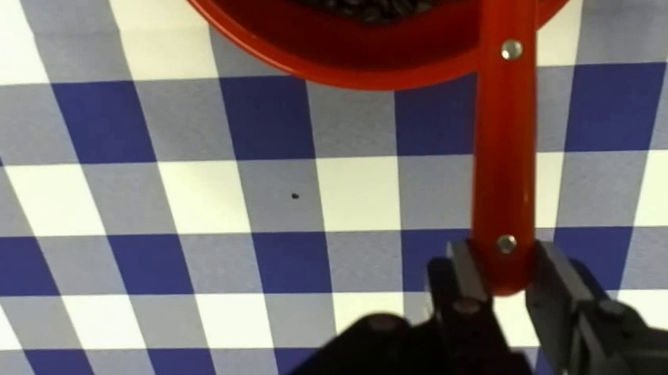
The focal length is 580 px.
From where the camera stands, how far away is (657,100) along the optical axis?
25.4cm

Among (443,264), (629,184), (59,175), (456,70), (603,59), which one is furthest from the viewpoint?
(59,175)

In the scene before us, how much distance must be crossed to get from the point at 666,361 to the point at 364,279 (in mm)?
234

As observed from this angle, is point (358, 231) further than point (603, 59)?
Yes

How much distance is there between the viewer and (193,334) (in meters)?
0.365

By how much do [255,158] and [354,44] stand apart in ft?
0.308

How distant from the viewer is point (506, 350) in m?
0.103

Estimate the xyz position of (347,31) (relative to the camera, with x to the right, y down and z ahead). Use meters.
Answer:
(0.006, -0.061, 0.231)

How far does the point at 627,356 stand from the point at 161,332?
1.042ft

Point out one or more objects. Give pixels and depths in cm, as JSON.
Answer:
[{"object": "spoon", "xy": [505, 121], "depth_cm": 14.7}]

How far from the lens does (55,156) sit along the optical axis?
1.032 ft

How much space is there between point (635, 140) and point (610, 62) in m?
0.042

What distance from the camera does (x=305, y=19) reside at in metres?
0.231

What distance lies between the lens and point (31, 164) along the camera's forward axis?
12.58 inches

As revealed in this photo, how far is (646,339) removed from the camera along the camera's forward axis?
11.2 cm

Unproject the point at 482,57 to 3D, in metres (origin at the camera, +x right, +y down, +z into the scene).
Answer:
(0.039, -0.034, 0.151)

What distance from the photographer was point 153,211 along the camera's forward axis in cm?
32.3

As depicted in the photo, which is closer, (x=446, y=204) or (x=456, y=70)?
(x=456, y=70)
